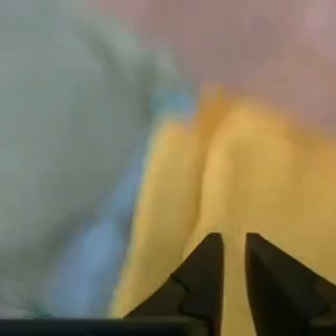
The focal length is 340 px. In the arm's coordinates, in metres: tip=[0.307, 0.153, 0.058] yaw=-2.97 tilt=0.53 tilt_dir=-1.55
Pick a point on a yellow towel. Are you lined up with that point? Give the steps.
Yellow towel: at (285, 219)
Spot straight below the gripper: (213, 250)
Gap right in the picture ≈ 0.030 m
Gap up in the picture ≈ 0.013 m
Picture right, in the arm's axes = (cos(yaw), sin(yaw)) = (cos(-2.97), sin(-2.97)) = (-0.985, -0.171)
Picture up, in the arm's axes = (-sin(yaw), cos(yaw)) = (0.171, -0.985)
Move = gap right × picture right + gap up × picture up = 0.030 × (-0.985, -0.171) + 0.013 × (0.171, -0.985) = (-0.027, -0.018) m
Goal = tip + move = (0.307, 0.153) + (-0.027, -0.018) = (0.280, 0.135) m
Distance to move = √((-0.027)² + (-0.018)²) = 0.032 m
Lined up (within 0.02 m)? 0.032 ≥ 0.02, so no
